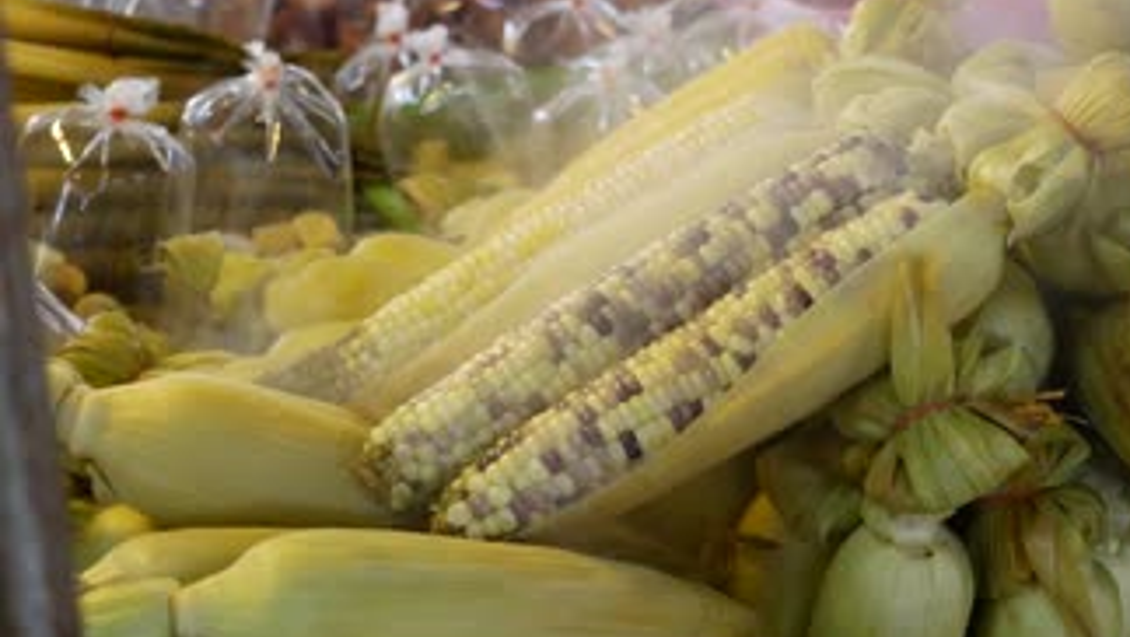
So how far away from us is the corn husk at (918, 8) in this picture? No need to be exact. 92 cm.
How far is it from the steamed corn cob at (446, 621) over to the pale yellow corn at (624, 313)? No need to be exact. 11 cm.
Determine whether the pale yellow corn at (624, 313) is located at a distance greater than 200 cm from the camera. No.
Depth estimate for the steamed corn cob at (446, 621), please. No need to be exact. 77 cm.
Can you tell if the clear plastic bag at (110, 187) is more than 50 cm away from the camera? Yes.
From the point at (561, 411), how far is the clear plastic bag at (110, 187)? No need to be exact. 40 cm.
